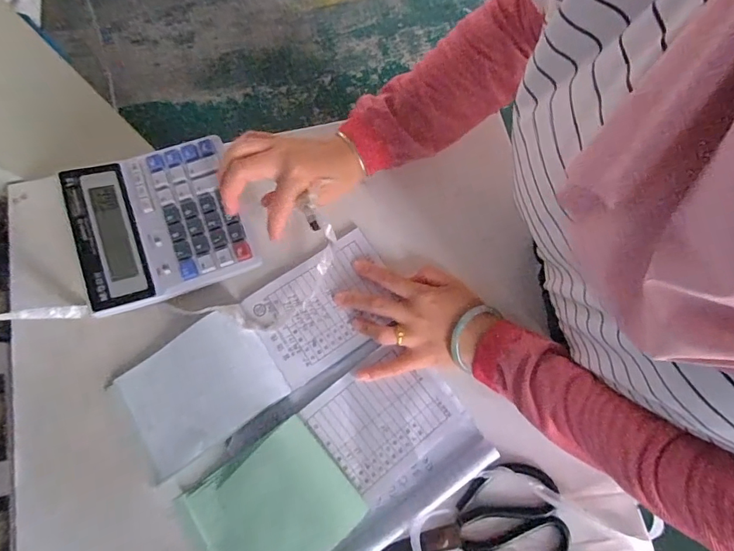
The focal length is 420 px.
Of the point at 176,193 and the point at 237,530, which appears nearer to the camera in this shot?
the point at 237,530

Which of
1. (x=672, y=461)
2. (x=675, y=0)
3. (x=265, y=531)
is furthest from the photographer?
(x=265, y=531)

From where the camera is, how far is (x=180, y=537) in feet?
1.29

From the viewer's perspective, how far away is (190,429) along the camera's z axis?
16.04 inches

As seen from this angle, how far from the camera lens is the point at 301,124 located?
1.52 metres

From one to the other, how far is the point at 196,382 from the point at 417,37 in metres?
1.51

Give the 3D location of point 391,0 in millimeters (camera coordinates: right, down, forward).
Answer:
(97, -1025, 1583)

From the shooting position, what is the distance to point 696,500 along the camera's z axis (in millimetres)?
255

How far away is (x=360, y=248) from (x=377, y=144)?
109 millimetres

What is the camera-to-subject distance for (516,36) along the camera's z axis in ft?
1.23

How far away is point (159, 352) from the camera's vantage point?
42.6cm

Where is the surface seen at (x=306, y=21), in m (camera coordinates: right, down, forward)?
(-0.219, -0.940, 1.592)

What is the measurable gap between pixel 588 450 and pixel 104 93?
1.72 metres

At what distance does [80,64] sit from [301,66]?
71.9cm

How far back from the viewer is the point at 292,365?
1.394ft

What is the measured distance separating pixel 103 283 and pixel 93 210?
0.258 feet

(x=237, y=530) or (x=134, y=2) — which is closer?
(x=237, y=530)

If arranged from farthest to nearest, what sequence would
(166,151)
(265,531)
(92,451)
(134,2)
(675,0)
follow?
(134,2) → (166,151) → (92,451) → (265,531) → (675,0)

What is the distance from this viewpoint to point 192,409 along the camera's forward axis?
1.348 feet

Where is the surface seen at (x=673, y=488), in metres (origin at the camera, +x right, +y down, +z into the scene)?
(0.204, 0.142, 0.268)

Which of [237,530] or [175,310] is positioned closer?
[237,530]

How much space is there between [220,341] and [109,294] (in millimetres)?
112

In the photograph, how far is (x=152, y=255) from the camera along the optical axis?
0.44m
